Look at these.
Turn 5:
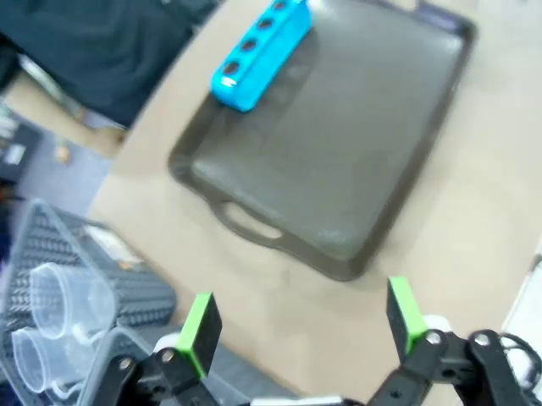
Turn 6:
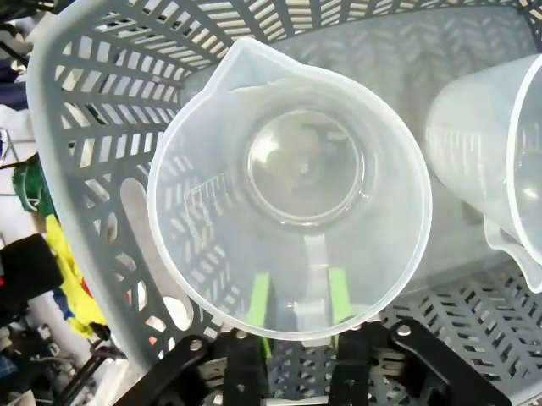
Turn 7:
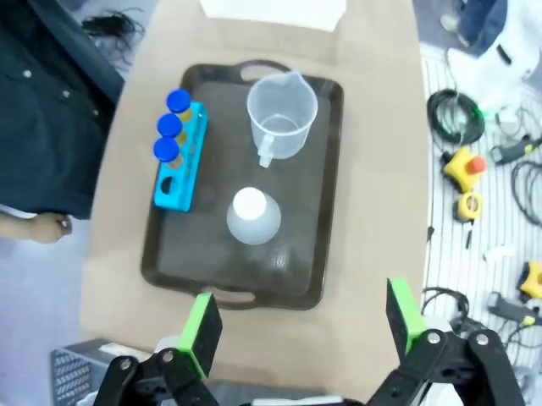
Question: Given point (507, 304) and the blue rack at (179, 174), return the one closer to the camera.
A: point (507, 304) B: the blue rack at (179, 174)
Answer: B

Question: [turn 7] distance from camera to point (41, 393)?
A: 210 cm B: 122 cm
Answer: B

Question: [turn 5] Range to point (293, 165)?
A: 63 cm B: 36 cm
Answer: B

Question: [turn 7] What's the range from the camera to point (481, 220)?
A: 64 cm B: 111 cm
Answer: A

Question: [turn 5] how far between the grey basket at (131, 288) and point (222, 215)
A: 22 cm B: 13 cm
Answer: B

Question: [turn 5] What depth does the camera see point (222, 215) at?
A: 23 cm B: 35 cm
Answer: B

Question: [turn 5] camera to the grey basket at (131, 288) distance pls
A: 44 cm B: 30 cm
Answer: B

